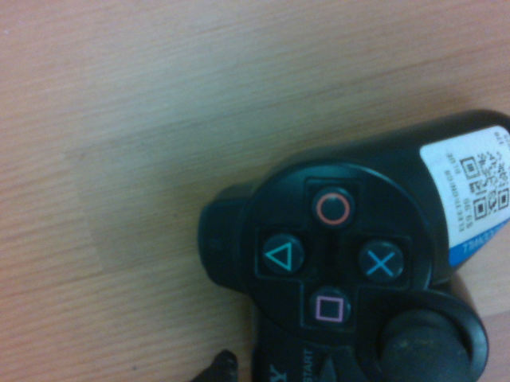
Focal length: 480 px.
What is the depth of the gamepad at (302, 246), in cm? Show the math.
Real size ~ 6.9 cm
Opposite edges: (199, 246), (480, 246)
Apparent size = 480 - 199 = 281 px
Depth = focal length * real size / apparent size = 480 * 6.9 / 281 = 11.8 cm
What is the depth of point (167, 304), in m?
0.156
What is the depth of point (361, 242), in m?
0.109
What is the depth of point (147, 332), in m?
0.158
